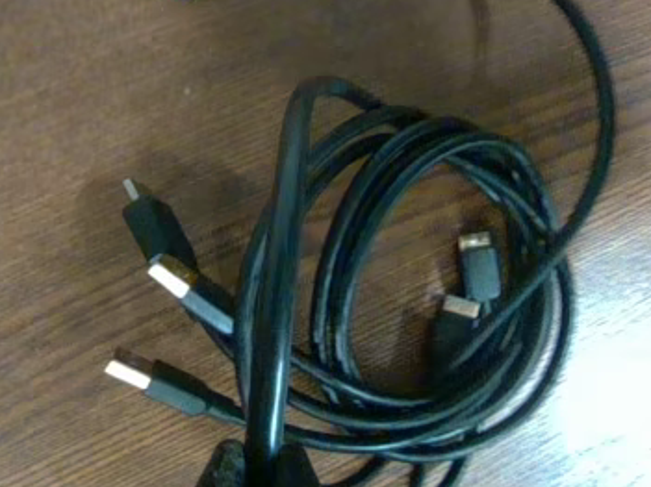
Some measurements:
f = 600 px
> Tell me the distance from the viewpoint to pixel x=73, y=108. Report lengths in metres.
0.206 m
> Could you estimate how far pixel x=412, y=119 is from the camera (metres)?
0.216 m
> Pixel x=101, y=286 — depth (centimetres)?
20.3 cm
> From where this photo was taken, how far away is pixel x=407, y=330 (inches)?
9.2 in
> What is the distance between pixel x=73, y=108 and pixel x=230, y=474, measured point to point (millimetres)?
169 mm
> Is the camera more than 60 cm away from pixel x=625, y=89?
No
